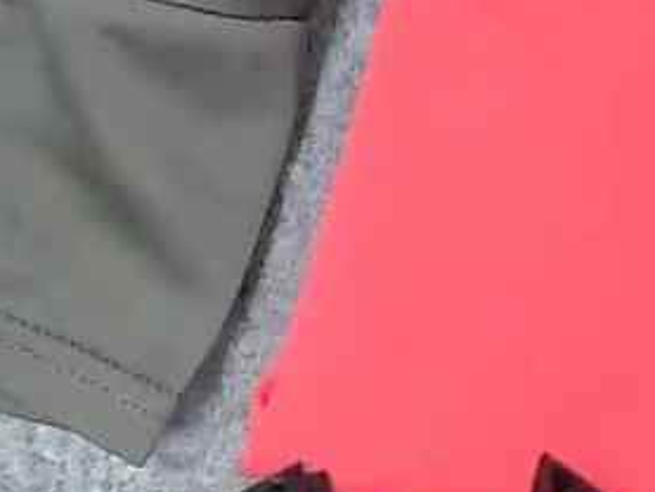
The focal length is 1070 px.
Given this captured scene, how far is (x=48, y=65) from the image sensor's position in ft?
0.76

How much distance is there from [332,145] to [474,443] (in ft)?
0.24

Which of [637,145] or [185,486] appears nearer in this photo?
[637,145]

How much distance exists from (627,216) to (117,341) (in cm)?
11.6

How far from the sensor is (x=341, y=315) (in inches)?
9.06

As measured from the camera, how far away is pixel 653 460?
0.23m

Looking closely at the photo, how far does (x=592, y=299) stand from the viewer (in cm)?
22.8

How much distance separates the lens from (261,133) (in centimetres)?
23.7

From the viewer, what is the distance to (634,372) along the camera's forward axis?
0.23 m

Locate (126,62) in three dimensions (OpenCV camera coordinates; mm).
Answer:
(-41, -38, 232)

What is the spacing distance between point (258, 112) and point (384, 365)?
6.0 cm

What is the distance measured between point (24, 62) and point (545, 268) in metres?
0.12

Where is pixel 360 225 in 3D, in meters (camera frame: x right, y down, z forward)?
(0.007, -0.004, 0.227)

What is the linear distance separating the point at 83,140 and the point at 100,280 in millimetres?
30

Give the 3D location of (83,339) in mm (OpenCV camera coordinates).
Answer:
(-54, 21, 244)

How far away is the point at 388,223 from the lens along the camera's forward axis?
22.6cm

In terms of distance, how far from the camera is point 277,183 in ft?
0.78

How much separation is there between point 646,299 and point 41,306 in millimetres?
132

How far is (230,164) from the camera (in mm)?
237
